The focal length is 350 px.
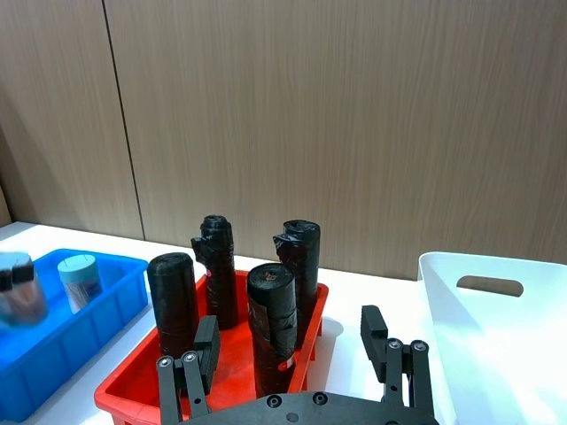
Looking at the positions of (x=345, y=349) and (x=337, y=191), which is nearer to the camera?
(x=345, y=349)

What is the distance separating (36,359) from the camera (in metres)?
0.365

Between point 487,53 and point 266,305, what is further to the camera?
point 487,53

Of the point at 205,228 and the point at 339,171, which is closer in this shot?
the point at 205,228

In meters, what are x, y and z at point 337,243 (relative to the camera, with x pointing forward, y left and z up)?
(0.630, -0.100, -0.056)

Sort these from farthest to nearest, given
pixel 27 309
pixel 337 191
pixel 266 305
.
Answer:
pixel 337 191 → pixel 27 309 → pixel 266 305

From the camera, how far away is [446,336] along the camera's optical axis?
18.46 inches

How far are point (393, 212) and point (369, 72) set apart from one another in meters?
0.224

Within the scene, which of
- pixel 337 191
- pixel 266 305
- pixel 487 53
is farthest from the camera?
pixel 337 191

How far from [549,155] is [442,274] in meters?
0.224

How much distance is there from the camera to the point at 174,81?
24.34 inches

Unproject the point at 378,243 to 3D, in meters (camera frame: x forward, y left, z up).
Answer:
(0.604, -0.168, -0.054)

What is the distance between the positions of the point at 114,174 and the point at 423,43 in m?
0.626

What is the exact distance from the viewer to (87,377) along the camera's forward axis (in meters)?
0.418

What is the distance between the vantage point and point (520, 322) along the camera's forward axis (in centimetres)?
45.2

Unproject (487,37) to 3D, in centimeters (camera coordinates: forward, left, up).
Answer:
(44.8, -26.7, 22.8)

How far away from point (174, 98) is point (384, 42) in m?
0.369

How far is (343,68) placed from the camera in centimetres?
51.9

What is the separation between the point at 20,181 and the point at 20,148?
0.282 ft

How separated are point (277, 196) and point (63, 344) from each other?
0.384 metres

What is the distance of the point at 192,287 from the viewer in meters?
0.357

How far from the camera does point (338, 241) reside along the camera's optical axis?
0.627 metres

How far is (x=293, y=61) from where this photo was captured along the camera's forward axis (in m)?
0.539
